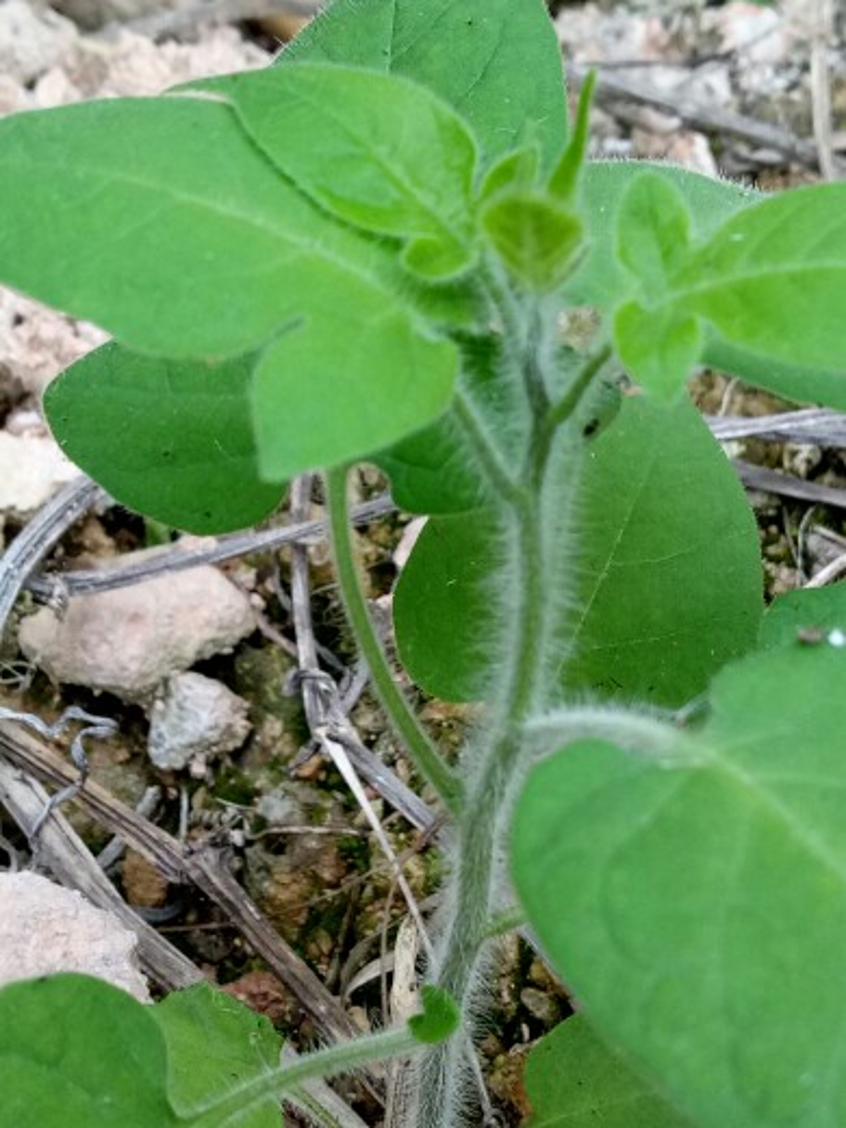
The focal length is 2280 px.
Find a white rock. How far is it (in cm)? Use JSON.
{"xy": [139, 632], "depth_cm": 40.4}
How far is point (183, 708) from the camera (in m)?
0.402
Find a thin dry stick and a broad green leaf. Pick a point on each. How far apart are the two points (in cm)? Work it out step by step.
Thin dry stick: pixel (326, 701), depth ≈ 40.5 cm
Broad green leaf: pixel (617, 571), depth ≈ 36.0 cm
Difference in the image plane ≈ 5.3 cm
Depth difference = 40.5 - 36.0 = 4.5 cm
Straight-line distance = sqrt(difference in the image plane^2 + depth difference^2) = sqrt(5.3^2 + 4.5^2) = 7.0 cm
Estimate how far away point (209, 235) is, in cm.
28.1
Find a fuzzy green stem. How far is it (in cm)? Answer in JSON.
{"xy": [508, 708], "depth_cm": 30.1}
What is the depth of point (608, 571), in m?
0.361
